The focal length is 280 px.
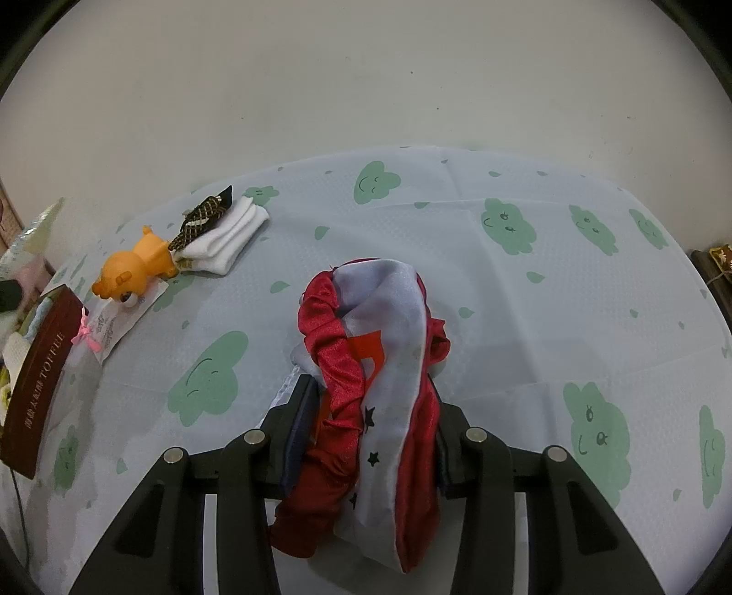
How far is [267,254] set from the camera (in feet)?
0.680

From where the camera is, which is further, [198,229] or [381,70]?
[381,70]

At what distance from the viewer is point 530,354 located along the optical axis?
0.125m

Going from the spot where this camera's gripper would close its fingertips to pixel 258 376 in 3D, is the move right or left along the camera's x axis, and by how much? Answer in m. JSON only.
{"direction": "left", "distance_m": 0.058}

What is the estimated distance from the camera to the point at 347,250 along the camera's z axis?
19.6cm

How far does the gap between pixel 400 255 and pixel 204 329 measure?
0.141 m

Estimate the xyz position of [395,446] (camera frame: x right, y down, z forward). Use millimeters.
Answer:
(8, 40, 76)

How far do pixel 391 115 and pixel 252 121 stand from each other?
0.541ft

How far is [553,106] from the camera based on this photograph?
0.209 metres

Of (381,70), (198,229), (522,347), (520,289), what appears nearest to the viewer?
(522,347)

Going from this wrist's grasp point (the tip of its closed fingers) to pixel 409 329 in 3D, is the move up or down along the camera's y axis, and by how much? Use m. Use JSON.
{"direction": "up", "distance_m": 0.030}

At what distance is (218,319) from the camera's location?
17.2 centimetres

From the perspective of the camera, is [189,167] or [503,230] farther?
[189,167]

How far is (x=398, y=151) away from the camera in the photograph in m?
0.283

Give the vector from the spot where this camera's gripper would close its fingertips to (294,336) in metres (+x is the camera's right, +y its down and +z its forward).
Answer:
(-0.041, -0.022, 0.025)

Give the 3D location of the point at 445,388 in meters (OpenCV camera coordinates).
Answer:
(0.036, 0.035, 0.123)

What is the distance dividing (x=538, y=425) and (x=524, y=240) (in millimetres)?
134

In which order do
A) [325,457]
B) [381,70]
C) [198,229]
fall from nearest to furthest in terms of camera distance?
[325,457] < [198,229] < [381,70]

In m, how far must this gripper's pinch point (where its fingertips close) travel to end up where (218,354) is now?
0.093

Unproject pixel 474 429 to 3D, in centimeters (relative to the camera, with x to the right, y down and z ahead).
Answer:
(3.3, 3.7, 7.8)

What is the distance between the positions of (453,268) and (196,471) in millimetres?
167

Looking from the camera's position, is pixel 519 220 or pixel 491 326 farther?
pixel 519 220

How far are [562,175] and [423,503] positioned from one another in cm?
34.3

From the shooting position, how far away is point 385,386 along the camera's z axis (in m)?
0.088

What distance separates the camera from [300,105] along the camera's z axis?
0.255 metres

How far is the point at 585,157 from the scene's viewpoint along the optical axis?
241mm

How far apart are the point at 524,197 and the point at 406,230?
0.123 metres
